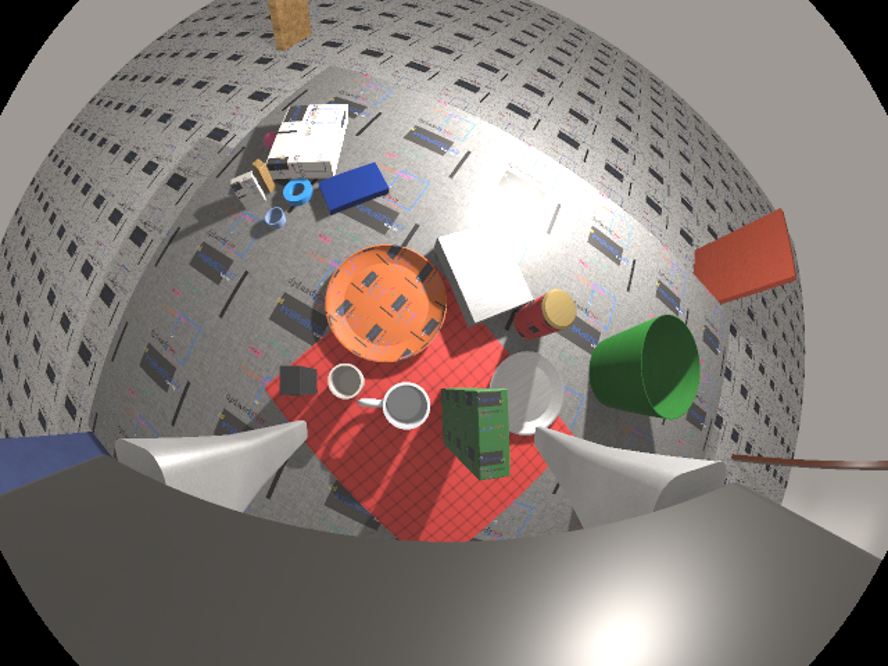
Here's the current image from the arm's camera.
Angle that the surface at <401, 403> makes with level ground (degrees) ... 0
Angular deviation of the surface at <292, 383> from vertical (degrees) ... 89
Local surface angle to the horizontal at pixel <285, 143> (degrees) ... 0
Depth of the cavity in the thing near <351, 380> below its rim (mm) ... 70
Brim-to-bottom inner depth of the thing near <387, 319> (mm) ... 18
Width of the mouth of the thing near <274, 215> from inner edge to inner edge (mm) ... 35
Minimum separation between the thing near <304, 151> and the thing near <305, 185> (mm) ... 11
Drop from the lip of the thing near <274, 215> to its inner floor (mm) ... 18
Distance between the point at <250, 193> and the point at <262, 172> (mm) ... 48
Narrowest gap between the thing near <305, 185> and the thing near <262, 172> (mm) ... 30
